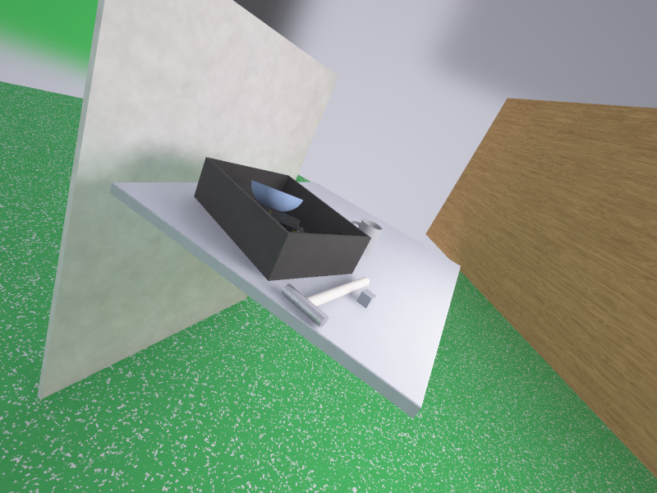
* **depth to the hammer near 320,298:** 0.713 meters.
* **direct distance the cube near 366,298–pixel 402,430:** 1.273 meters.
* **estimated depth of the cube near 366,298:** 0.806 meters.
* **depth at pixel 317,94:** 1.586 meters.
* **the bowl near 274,197 distance from viewpoint:** 0.820 meters.
* **pixel 310,232 camera depth:** 1.058 meters.
* **camera-to-box near 285,219 distance:** 0.868 meters.
